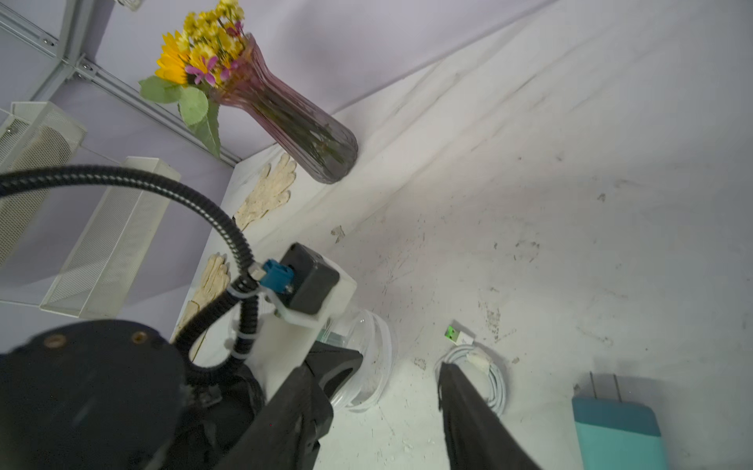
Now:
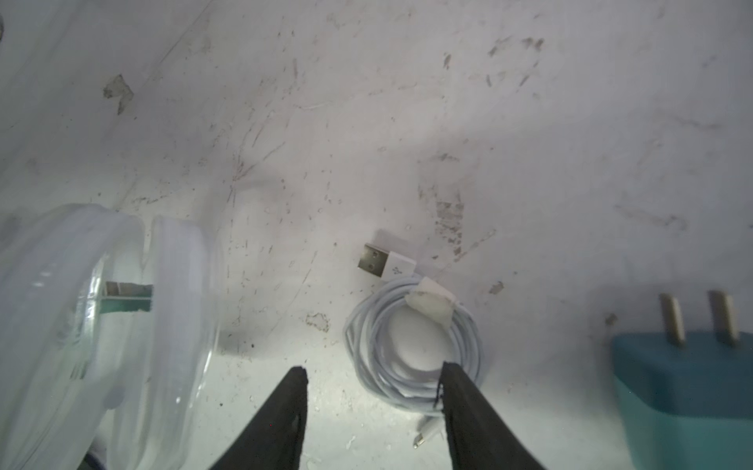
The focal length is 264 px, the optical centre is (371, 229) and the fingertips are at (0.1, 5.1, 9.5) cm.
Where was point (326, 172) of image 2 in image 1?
[433, 287]
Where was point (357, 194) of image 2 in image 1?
[447, 300]
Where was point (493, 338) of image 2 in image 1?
[512, 387]
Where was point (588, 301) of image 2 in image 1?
[563, 375]
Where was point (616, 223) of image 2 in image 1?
[577, 336]
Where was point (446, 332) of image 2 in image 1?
[486, 378]
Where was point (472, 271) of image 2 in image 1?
[503, 349]
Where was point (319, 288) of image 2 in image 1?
[422, 345]
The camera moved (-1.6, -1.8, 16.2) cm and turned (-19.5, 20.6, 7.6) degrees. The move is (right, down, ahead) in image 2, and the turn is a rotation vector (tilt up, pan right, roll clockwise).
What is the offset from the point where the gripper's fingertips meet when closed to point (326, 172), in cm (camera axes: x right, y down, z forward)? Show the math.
In image 1: (433, 287)
Lens distortion: small, but non-square pixels can throw off triangulation
Estimated depth ≈ 14.4 cm
Right of the camera ≈ -2.4 cm
Down from the camera ≈ -2.9 cm
Offset = (right, down, depth) − fingertips = (-2.4, -2.9, 14.4) − (0.1, 5.1, 9.5) = (-2.5, -8.0, 4.9) cm
Between the fingers? no
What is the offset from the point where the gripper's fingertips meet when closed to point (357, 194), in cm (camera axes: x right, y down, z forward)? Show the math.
In image 1: (447, 300)
Lens distortion: small
With the camera's turn undone = (447, 300) rotated by (19.5, -20.6, -7.6) degrees = (351, 203)
Shift in y = 203 − 194 = 9 px, too small to triangulate
Estimated depth ≈ 13.8 cm
Right of the camera = (x − centre x) × depth / focal length = (357 − 371) × 13.8 / 264 = -0.7 cm
Down from the camera = (y − centre y) × depth / focal length = (194 − 229) × 13.8 / 264 = -1.8 cm
Offset = (right, down, depth) − fingertips = (-0.7, -1.8, 13.8) − (0.1, 5.1, 9.5) = (-0.8, -6.9, 4.3) cm
Between the fingers? no
